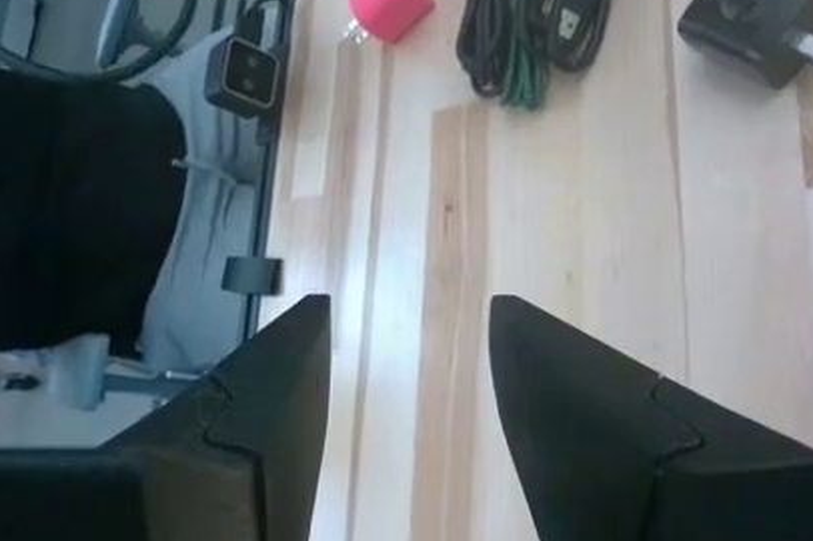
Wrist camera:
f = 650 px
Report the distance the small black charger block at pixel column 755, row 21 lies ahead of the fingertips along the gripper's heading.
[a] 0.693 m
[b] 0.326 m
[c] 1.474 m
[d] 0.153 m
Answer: [d]
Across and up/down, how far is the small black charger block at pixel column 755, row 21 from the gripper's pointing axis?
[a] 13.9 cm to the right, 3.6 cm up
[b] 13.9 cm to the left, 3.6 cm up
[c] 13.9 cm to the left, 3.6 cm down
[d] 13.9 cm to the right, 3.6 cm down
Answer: [a]
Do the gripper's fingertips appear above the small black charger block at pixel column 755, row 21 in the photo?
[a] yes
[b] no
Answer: [b]
